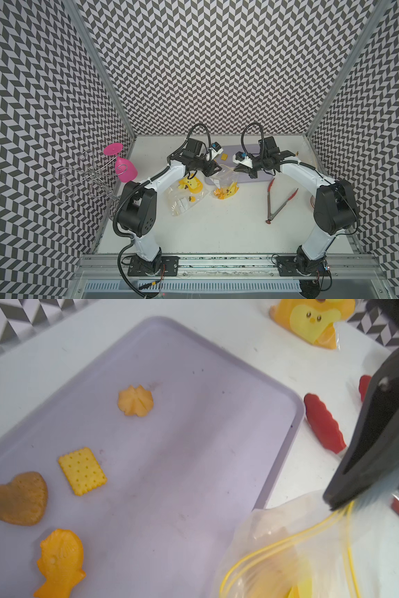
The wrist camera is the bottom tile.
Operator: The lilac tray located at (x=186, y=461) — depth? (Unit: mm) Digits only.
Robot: 295
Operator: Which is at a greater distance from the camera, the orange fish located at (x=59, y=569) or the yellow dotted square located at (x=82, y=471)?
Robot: yellow dotted square
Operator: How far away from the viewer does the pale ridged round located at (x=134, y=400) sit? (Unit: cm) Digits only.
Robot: 30.9
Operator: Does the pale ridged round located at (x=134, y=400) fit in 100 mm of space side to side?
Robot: yes
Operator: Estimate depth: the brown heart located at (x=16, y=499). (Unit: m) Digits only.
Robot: 0.236
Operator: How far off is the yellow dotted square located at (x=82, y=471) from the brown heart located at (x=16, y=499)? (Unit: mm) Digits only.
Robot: 65
